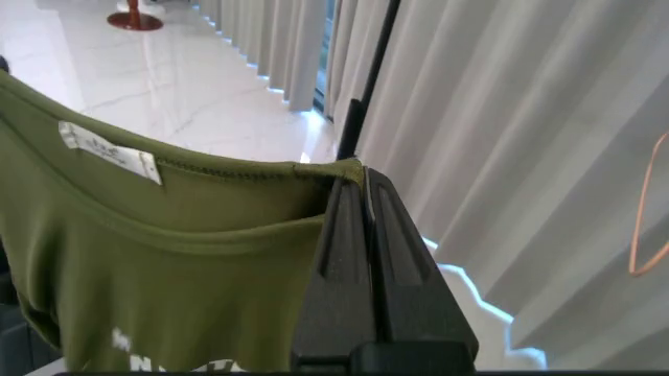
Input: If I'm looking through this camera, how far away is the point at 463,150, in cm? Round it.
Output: 127 cm
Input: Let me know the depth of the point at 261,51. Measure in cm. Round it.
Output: 236 cm
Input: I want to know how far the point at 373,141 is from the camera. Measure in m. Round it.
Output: 1.69 m
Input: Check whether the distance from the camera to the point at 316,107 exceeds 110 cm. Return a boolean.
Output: true
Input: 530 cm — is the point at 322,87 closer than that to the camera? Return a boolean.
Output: true
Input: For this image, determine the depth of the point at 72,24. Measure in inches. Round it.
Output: 96 in
